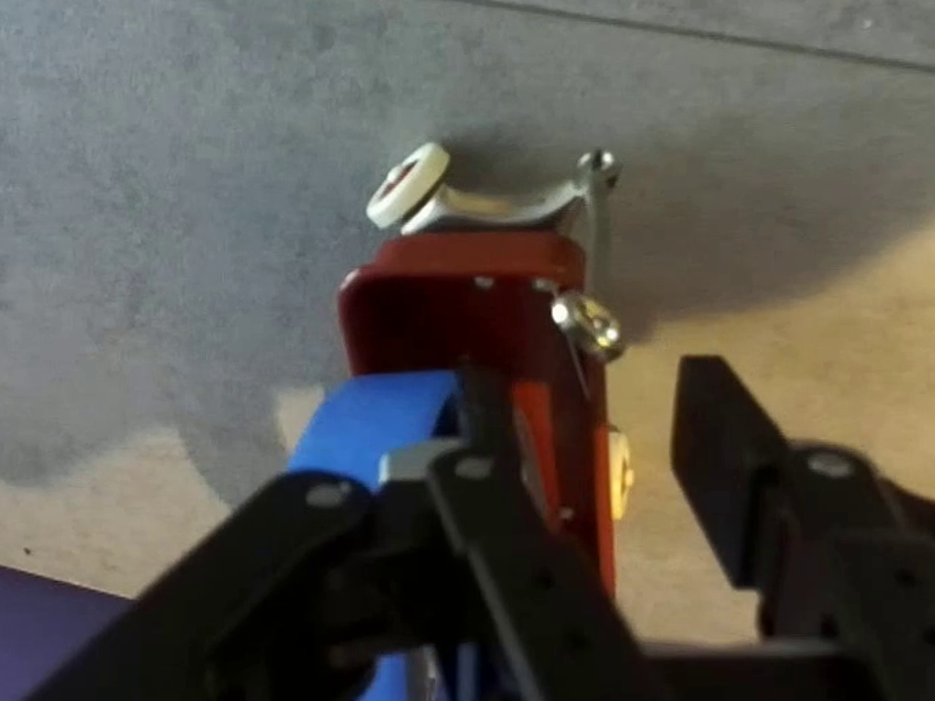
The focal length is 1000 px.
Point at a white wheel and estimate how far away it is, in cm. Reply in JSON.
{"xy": [418, 173], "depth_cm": 20.1}
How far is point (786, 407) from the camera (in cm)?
23.0
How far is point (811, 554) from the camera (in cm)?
10.6
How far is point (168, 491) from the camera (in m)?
0.304
